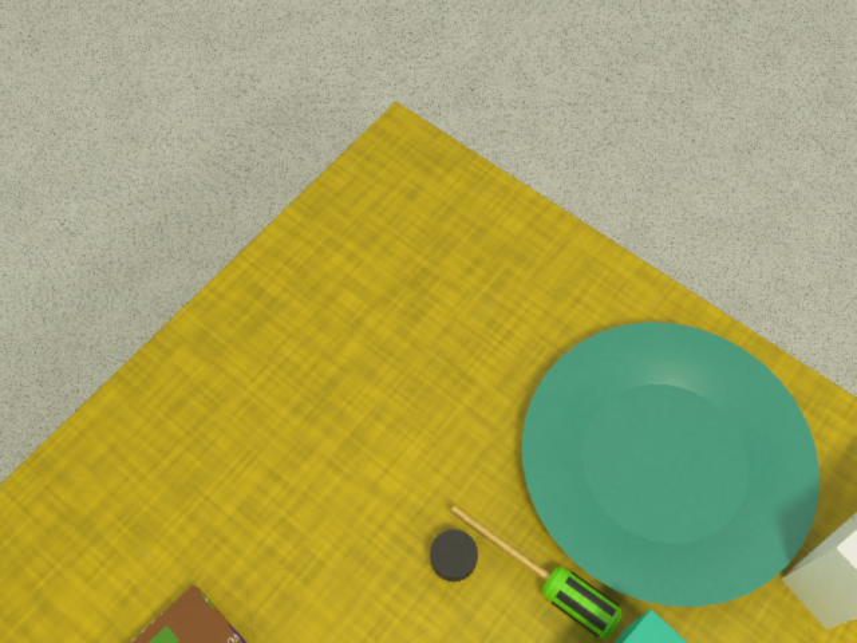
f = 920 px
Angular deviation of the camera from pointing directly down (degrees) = 26
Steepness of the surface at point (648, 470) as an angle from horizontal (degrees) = 0
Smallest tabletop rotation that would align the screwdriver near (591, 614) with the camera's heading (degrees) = 53
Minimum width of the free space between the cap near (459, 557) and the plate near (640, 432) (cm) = 5
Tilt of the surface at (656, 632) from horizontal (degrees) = 0
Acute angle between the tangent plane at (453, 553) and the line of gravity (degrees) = 90
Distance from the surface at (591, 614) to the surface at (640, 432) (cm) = 14
